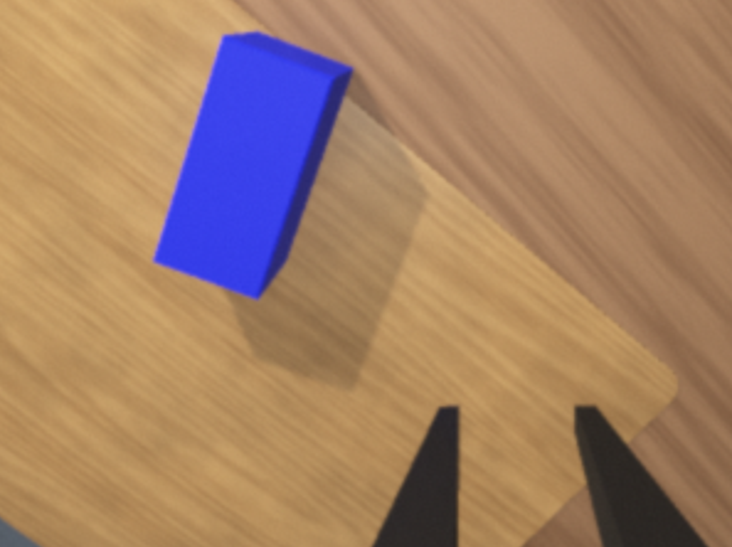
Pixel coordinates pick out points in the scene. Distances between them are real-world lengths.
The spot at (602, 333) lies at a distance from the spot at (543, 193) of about 76 millimeters.
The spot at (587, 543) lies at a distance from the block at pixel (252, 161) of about 265 millimeters.
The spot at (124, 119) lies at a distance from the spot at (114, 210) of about 45 millimeters.
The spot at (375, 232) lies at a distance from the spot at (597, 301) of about 112 millimeters.
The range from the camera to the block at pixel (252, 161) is 299 millimeters.
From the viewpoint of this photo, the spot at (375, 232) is 354 millimeters away.
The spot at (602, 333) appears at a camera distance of 355 millimeters.
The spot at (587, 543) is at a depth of 399 millimeters.
